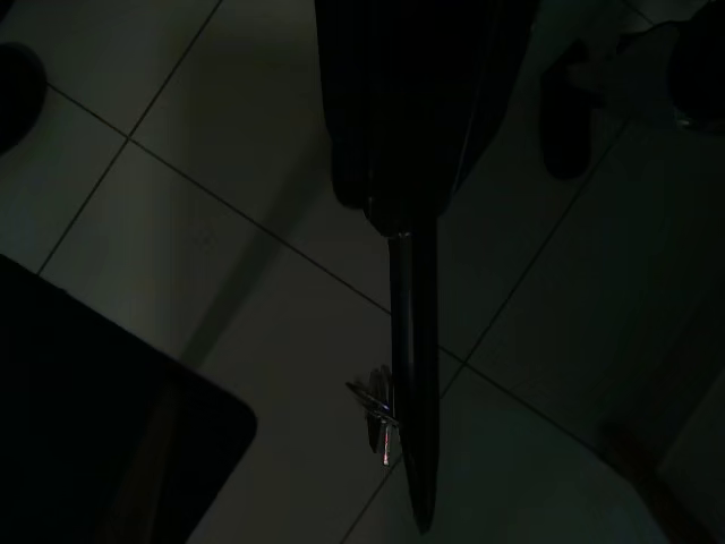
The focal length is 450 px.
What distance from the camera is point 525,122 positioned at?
0.680 meters

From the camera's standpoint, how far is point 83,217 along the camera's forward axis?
2.180 feet

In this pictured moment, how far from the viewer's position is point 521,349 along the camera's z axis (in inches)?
28.02

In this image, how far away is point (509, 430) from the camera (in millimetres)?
721

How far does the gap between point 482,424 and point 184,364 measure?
1.560 ft

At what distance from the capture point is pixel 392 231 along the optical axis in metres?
0.091

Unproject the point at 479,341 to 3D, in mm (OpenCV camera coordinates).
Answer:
(184, 94, 707)

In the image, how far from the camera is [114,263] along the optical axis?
0.671m

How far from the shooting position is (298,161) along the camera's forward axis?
26.40 inches

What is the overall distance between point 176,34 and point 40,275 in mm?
410

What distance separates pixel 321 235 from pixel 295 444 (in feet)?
1.082

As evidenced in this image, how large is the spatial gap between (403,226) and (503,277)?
0.647 m

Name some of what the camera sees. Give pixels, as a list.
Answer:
- keys (378, 416)

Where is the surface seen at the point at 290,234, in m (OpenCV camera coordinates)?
(-0.108, -0.072, 0.678)

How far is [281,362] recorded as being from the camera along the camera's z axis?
693 mm
